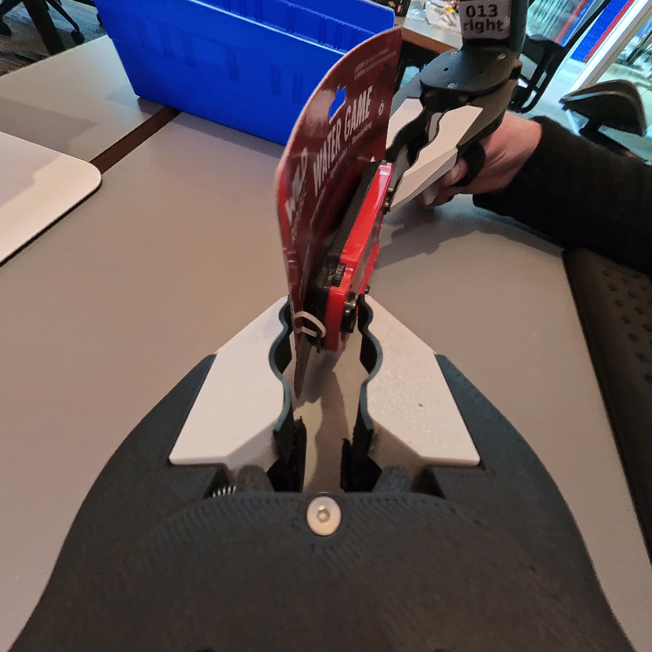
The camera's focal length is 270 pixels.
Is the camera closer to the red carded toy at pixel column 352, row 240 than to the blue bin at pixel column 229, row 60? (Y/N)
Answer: Y
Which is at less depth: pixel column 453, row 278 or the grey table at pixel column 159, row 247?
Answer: grey table at pixel column 159, row 247
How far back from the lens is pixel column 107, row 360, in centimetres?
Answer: 18.1
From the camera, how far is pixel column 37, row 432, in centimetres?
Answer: 15.5
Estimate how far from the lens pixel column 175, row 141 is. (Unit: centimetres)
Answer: 30.6
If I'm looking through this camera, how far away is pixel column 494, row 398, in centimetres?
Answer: 22.3
